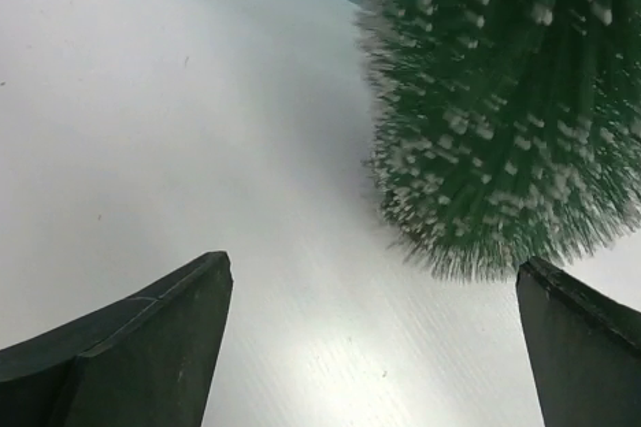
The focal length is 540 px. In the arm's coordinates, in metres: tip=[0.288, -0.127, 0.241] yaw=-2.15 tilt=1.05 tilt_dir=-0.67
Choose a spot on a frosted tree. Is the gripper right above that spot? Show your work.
Frosted tree: at (517, 101)
Where the gripper would land: (322, 285)
Gap right in the image ~ 0.039 m
Gap up in the image ~ 0.047 m
Image right, in the arm's axes = (cos(yaw), sin(yaw)) = (cos(-2.15), sin(-2.15)) = (-0.547, -0.837)
Image up, in the arm's axes = (-sin(yaw), cos(yaw)) = (0.837, -0.547)
Move = gap right * image right + gap up * image up = 0.039 * (-0.547, -0.837) + 0.047 * (0.837, -0.547) = (0.018, -0.058) m
Target = tip + move = (0.288, -0.127) + (0.018, -0.058) = (0.306, -0.185) m
Distance to move = sqrt(0.018**2 + (-0.058)**2) = 0.061 m
Lined up (within 0.02 m)? 0.061 >= 0.02, so no
